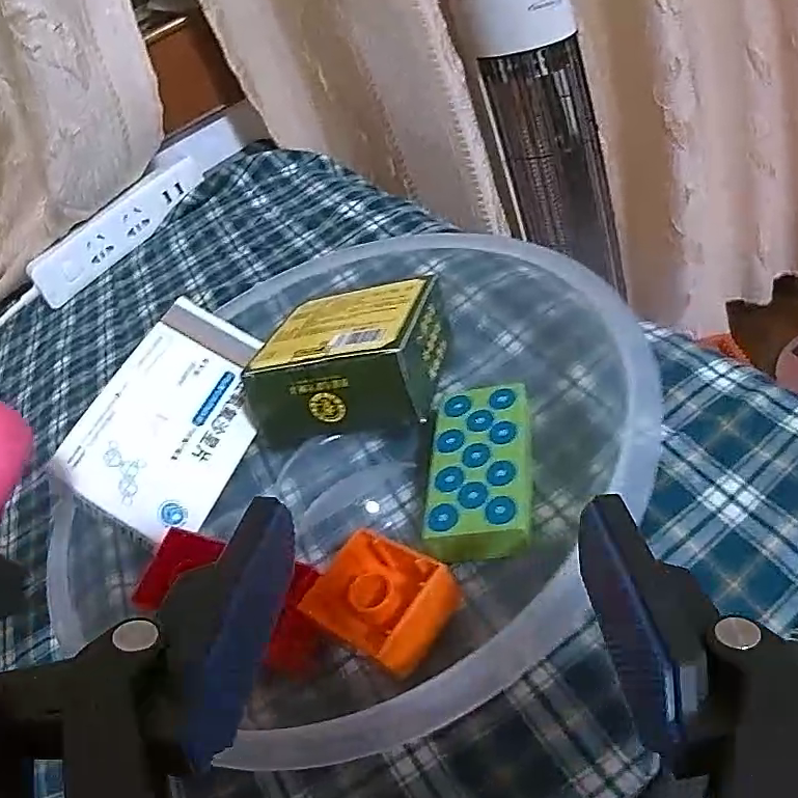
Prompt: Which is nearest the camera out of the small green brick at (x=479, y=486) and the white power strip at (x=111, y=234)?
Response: The small green brick

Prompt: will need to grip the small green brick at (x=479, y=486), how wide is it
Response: 32 mm

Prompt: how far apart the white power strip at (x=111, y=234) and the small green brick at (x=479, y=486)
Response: 461 mm

